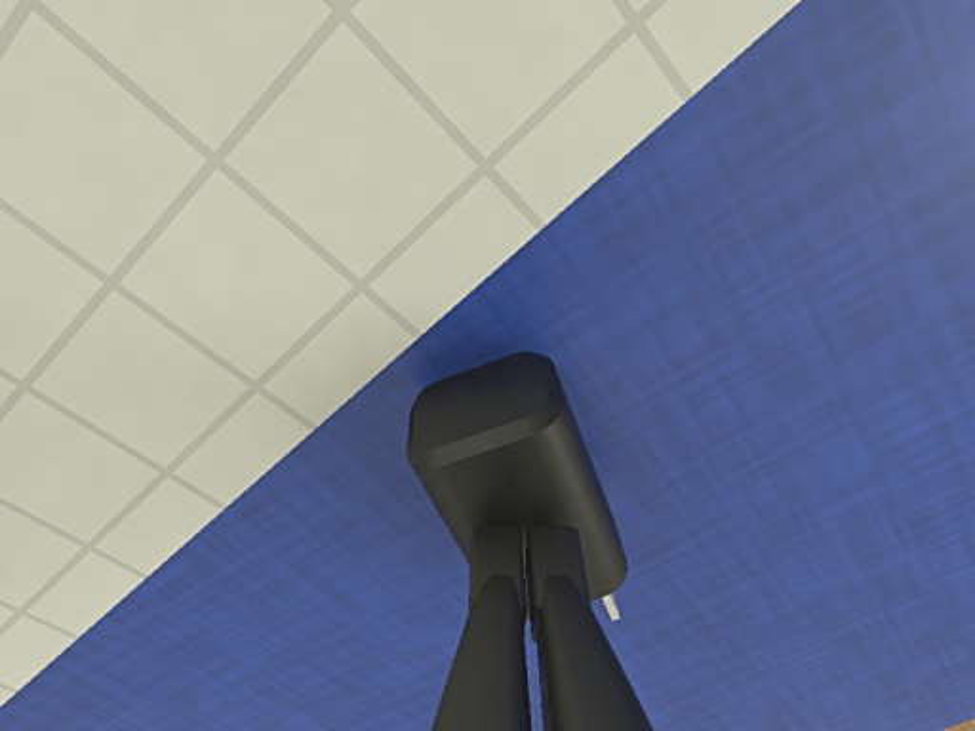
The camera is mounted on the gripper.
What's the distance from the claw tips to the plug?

0.015 meters

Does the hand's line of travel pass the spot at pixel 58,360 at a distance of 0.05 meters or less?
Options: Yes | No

No

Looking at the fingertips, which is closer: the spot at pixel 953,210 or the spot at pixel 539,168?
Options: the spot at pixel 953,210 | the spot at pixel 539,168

the spot at pixel 539,168

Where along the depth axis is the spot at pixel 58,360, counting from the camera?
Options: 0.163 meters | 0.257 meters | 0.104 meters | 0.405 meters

0.104 meters

